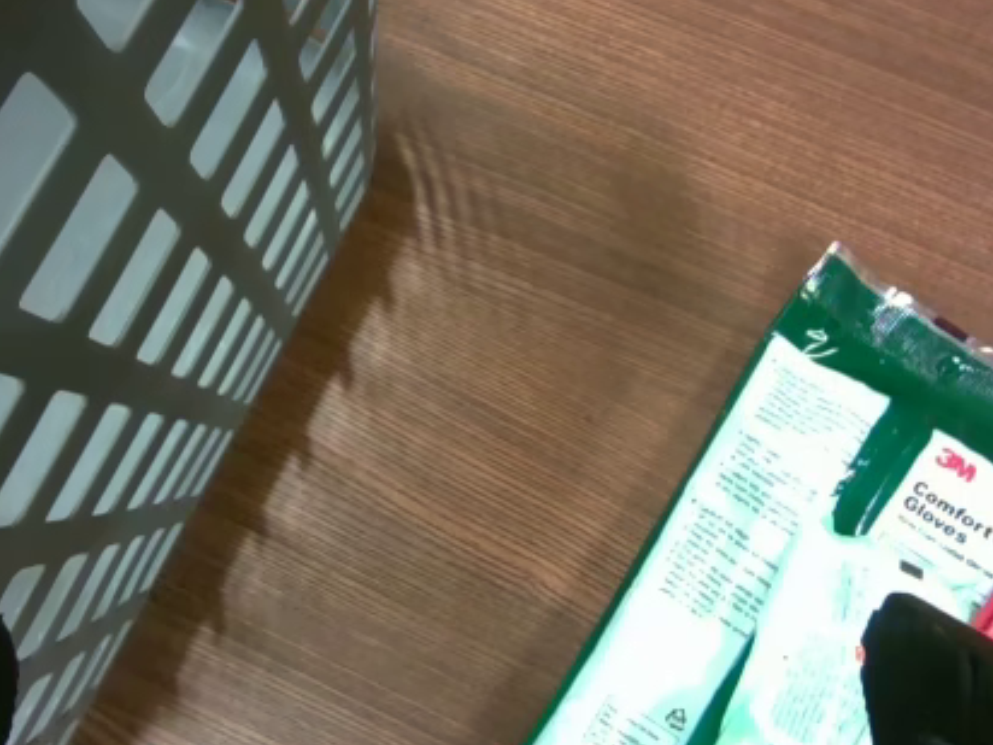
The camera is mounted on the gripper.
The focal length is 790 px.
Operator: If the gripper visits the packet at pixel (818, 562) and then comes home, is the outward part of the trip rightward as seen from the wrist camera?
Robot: yes
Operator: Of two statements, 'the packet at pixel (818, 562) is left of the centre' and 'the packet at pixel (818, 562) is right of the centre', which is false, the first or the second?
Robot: the first
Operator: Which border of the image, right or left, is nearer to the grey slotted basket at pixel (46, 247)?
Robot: left
